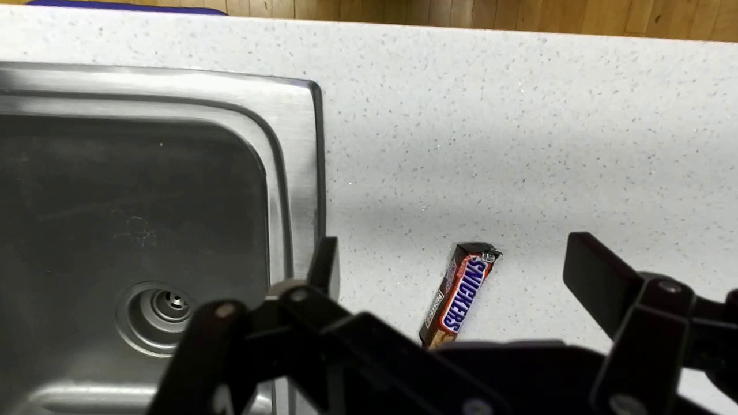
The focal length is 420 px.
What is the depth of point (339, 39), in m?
0.314
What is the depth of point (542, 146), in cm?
34.3
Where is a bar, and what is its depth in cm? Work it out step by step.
Location: (462, 290)
Edges: (440, 286), (472, 303)
Apparent span = √((472 − 440)² + (303 − 286)²) = 36 px
Real span ≈ 3.1 cm
Depth = focal length × real span ÷ apparent span = 420 × 3.1 ÷ 36 = 36.2 cm
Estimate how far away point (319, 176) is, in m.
0.347
